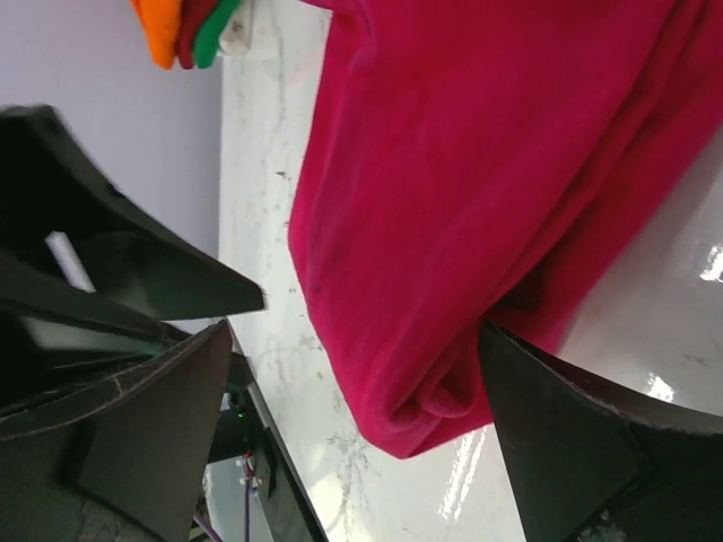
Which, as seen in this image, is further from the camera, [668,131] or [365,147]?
[365,147]

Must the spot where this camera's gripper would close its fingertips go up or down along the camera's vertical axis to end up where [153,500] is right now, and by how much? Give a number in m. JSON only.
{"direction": "down", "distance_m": 0.028}

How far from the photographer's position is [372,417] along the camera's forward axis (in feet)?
0.517

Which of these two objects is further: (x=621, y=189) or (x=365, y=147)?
(x=365, y=147)

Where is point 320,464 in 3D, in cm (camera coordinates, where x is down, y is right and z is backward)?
(17.3, -3.5, -39.4)

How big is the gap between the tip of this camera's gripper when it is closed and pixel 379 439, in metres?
0.046

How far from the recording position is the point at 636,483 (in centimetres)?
6.5

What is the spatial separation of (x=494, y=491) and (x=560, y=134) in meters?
0.162

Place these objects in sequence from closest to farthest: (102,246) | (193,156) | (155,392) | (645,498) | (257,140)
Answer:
1. (645,498)
2. (155,392)
3. (102,246)
4. (257,140)
5. (193,156)

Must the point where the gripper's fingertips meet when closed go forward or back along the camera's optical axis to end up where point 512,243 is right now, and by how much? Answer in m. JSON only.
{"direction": "back", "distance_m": 0.023}

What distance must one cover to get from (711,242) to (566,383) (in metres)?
0.070

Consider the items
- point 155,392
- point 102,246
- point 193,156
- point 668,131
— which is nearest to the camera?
point 155,392

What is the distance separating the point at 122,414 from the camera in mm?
81

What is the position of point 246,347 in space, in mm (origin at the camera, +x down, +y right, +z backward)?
(102, -153, -599)

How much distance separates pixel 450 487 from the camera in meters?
0.231

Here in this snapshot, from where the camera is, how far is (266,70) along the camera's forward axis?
451 millimetres

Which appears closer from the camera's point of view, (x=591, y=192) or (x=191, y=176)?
(x=591, y=192)

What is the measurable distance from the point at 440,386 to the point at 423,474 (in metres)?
0.128

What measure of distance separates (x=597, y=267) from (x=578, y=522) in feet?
0.253

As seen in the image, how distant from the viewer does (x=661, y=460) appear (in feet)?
0.197

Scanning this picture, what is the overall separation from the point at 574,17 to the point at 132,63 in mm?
657

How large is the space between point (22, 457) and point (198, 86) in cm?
70.2

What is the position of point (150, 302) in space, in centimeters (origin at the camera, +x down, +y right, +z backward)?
(1.4, -9.8, -20.7)

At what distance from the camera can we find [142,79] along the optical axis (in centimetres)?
62.4

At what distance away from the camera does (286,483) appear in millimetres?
481

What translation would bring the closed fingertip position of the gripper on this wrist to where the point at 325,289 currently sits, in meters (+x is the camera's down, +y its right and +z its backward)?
(-0.013, -0.013, -0.052)

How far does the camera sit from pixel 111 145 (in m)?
0.643
